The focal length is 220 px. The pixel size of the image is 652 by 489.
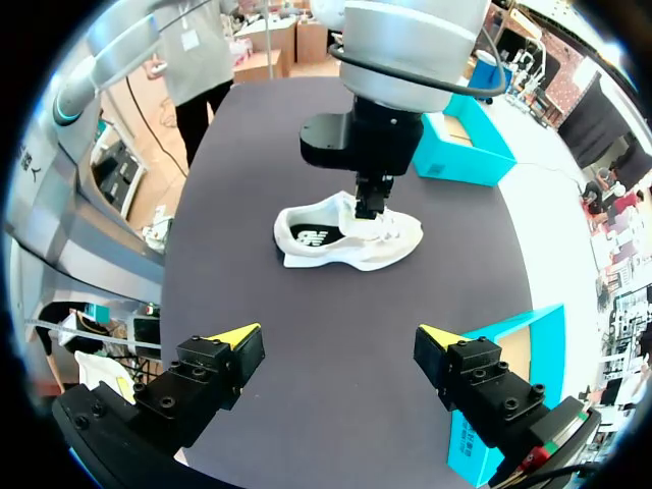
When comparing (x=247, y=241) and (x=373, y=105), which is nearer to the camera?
(x=373, y=105)

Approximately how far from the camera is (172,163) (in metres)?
1.40

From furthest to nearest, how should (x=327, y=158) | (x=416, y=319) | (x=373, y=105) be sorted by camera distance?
(x=416, y=319) → (x=327, y=158) → (x=373, y=105)

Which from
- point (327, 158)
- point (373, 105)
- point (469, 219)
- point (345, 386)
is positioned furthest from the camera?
point (469, 219)

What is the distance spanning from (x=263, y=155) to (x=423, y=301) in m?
0.53

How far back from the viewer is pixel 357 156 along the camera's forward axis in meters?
0.19

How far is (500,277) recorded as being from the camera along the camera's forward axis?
1.472 feet

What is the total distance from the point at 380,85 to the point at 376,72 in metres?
0.01

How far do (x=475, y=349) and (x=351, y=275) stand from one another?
1.160 feet

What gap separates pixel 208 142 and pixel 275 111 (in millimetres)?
242

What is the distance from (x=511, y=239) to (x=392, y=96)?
61.5 centimetres

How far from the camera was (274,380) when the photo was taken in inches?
13.34

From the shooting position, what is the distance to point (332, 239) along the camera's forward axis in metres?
0.40

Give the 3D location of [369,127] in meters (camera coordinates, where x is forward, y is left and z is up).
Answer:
(0.157, -0.024, 0.103)

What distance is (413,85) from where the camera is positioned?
105mm

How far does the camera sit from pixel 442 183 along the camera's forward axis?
1.729 feet

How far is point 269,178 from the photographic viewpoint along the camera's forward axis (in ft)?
1.59

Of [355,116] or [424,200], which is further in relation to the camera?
[424,200]

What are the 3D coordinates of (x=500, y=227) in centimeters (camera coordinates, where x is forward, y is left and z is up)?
(50.2, -47.4, 6.8)

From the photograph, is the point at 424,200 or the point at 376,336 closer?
the point at 376,336

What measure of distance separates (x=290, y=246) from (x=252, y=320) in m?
0.17

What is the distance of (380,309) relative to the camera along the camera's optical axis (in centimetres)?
40.4

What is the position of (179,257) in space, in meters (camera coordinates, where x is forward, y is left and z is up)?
(0.399, 0.373, -0.015)
